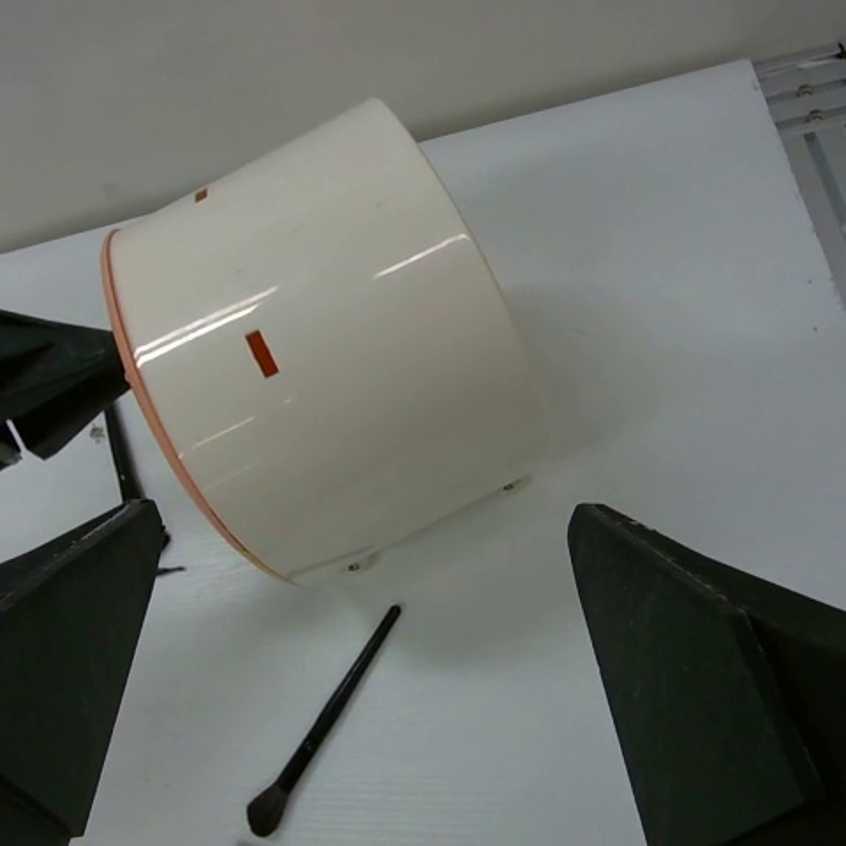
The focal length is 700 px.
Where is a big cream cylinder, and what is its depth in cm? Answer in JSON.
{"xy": [328, 369], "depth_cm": 30.9}
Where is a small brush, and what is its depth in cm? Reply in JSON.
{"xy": [267, 809], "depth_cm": 45.1}
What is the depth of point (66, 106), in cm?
63.7
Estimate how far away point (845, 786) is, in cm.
6.4
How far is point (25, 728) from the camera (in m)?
0.094
